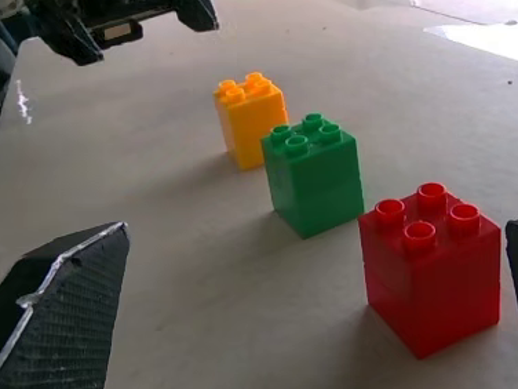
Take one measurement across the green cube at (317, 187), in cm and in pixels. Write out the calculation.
Physical span ≈ 4.8 cm
Endpoints: (303, 119), (326, 228)
Span in pixels = √((326 - 303)² + (228 - 119)²) = 111 px
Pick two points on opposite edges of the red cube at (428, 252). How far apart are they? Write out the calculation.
Physical span ≈ 4.5 cm
Endpoints: (404, 200), (466, 335)
Span in pixels = √((466 - 404)² + (335 - 200)²) = 149 px
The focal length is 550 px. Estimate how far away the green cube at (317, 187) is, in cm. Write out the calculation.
Depth = focal length × physical span / span in pixels = 550 × 4.8 / 111 = 23.8 cm
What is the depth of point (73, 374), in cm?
7.6
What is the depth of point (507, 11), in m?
0.444
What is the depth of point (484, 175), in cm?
24.1
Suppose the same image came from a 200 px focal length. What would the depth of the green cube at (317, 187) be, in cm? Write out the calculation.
Depth = focal length × physical span / span in pixels = 200 × 4.8 / 111 = 8.6 cm
